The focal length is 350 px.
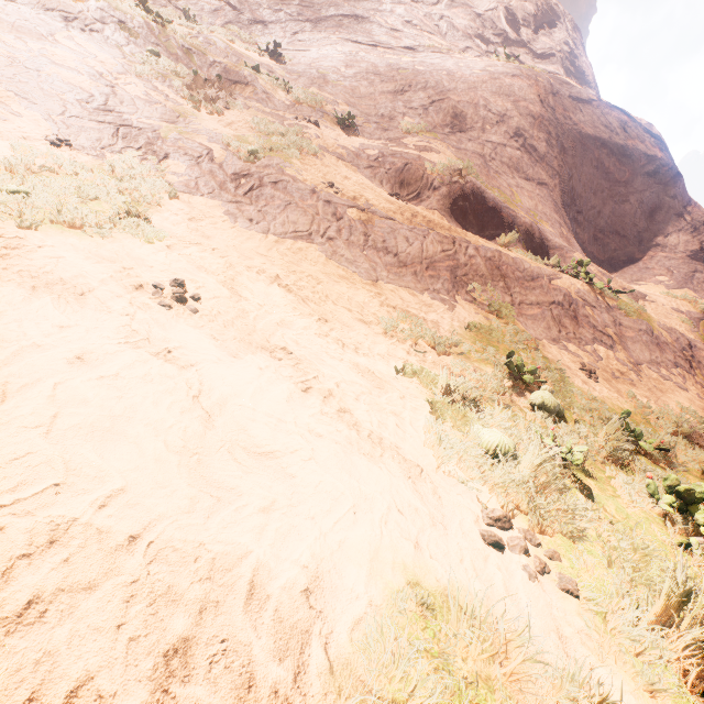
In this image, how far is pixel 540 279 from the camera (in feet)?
25.8

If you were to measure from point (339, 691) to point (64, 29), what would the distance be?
1334cm

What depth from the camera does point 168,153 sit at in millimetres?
6836

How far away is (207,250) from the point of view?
193 inches

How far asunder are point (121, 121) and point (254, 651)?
910 centimetres

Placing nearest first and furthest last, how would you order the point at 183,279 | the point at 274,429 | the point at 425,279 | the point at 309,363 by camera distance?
1. the point at 274,429
2. the point at 309,363
3. the point at 183,279
4. the point at 425,279

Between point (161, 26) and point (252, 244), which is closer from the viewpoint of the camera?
point (252, 244)

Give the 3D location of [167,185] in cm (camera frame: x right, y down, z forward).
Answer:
(-326, -295, 623)

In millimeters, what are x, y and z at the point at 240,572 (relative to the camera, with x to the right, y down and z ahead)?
(-470, 929, 1482)

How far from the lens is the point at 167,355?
2.62 m

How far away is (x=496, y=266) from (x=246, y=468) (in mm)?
7173

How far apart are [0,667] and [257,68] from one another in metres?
15.1

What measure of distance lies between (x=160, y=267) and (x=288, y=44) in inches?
755

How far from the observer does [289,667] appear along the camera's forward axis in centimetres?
128

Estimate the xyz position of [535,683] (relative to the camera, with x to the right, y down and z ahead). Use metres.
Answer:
(0.80, 1.45, 1.54)

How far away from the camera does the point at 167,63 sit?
935 cm

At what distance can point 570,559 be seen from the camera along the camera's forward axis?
2326 millimetres

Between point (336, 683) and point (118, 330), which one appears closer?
point (336, 683)

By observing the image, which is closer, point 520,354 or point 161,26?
point 520,354

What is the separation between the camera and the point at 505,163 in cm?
1270

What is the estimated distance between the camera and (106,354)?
2.40 m

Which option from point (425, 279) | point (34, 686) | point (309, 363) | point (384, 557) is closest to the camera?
point (34, 686)

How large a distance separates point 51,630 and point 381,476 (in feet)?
5.55
